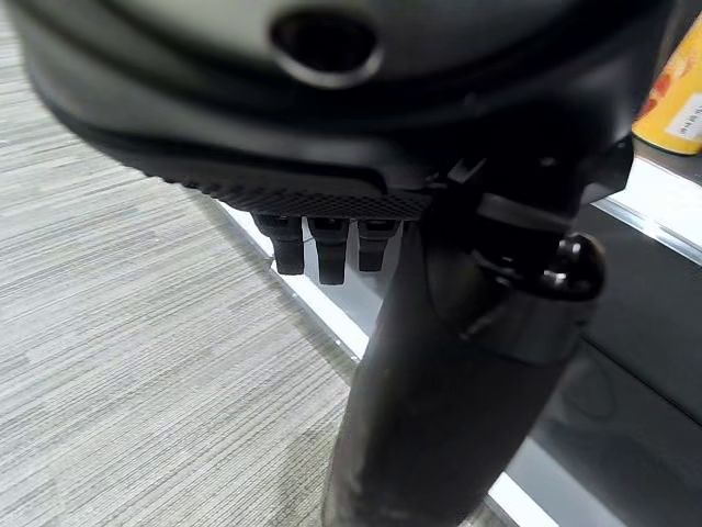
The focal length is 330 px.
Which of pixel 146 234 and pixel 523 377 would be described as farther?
pixel 146 234

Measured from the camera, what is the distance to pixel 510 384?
6.4 cm

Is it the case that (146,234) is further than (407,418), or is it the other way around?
(146,234)

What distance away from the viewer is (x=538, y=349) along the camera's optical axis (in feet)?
0.201

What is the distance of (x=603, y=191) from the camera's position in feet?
0.205

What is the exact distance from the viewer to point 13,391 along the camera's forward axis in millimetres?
563

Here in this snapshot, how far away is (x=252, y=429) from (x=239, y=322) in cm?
21.8

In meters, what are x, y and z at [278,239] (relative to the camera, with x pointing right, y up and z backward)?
(-0.035, 0.014, -0.131)

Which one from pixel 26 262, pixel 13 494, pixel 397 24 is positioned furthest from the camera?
pixel 26 262

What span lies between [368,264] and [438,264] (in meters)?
0.093

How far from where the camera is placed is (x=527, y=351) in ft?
0.201

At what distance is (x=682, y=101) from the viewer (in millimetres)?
266

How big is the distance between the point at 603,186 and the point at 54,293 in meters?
0.933

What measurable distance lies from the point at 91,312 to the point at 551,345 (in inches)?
33.44

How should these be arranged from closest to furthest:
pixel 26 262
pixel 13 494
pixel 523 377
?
pixel 523 377 < pixel 13 494 < pixel 26 262

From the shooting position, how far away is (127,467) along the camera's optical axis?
0.516 meters

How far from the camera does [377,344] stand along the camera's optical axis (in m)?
0.077

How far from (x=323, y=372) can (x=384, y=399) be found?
601 mm

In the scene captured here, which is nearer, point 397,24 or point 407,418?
point 397,24

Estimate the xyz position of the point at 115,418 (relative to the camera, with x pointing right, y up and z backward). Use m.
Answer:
(-0.421, -0.238, -0.555)

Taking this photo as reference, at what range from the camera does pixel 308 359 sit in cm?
65.9

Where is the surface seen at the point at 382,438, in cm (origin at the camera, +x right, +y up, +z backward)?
(0.4, -3.7, -7.6)

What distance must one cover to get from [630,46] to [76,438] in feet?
2.490
